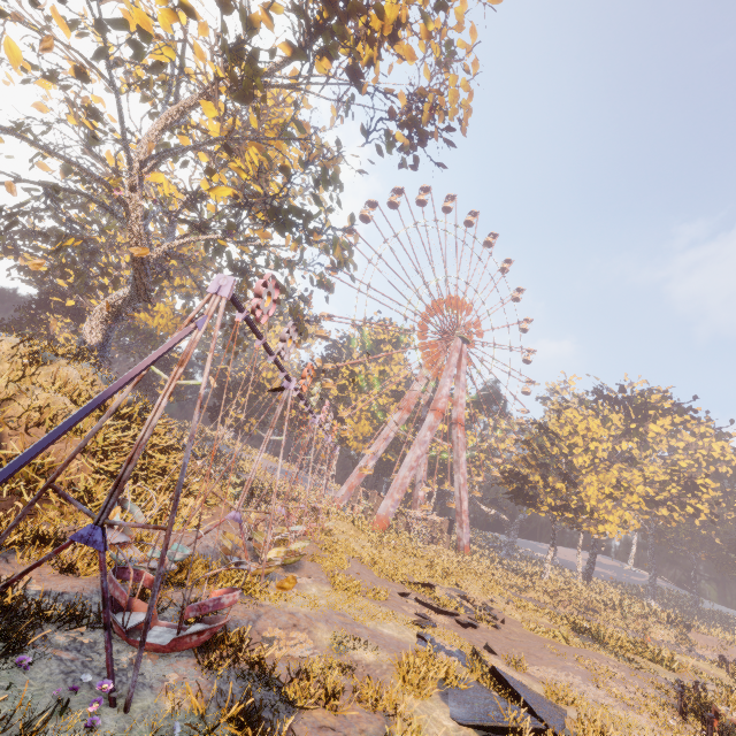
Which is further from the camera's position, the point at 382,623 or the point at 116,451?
the point at 116,451

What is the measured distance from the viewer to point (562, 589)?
3672cm

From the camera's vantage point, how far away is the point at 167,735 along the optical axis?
4.54 metres

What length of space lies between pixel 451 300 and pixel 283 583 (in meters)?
50.0

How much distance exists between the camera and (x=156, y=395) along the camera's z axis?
51.5 m

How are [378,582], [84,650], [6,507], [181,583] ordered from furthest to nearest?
[378,582] → [6,507] → [181,583] → [84,650]

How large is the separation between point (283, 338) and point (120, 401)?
194 inches

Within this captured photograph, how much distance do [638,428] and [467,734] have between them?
180ft

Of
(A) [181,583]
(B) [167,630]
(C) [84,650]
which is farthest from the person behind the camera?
(A) [181,583]

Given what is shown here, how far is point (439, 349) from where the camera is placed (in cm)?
5275

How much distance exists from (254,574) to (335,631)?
3.61 m

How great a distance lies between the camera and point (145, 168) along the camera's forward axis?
17.8 metres

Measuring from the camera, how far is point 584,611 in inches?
1375

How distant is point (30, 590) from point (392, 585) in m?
14.1

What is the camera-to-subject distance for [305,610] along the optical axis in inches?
408

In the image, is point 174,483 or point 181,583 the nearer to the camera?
point 181,583

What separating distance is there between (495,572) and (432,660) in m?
33.2

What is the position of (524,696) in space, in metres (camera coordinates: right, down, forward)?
(3.62, 7.57, 8.48)

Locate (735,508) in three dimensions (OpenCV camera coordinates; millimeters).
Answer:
(58783, 22538, 58875)

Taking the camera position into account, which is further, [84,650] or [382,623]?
[382,623]

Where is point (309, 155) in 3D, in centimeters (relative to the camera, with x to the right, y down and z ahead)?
(-305, -1115, 1934)

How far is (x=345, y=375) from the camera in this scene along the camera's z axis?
174 feet

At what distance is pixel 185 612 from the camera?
610 centimetres
